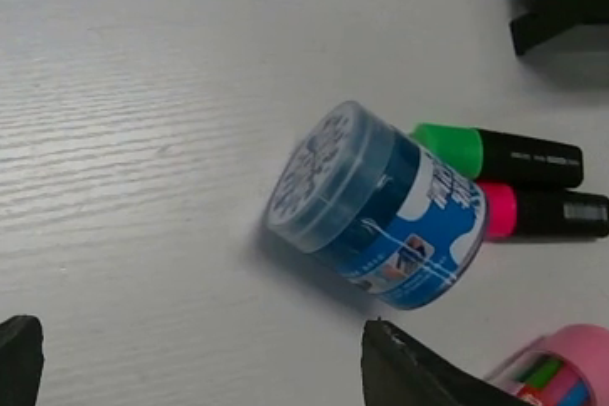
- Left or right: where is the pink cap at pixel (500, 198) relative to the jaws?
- Right, that's it.
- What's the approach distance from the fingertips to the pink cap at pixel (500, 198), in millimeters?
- Around 151mm to go.
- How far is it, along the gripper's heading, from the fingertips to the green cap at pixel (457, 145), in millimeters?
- Looks like 166mm.
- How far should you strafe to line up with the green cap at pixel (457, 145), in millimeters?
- Maybe 119mm to the right.
